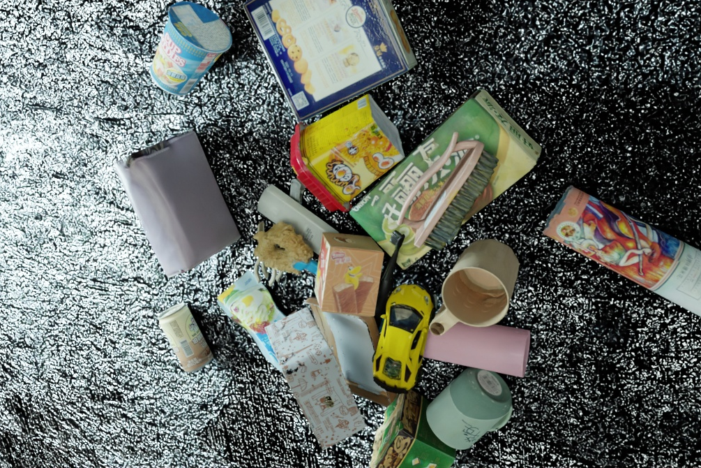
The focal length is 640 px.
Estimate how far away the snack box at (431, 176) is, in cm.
84.5
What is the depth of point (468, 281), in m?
0.81
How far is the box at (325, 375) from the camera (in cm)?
98.3
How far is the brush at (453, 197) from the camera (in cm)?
77.7
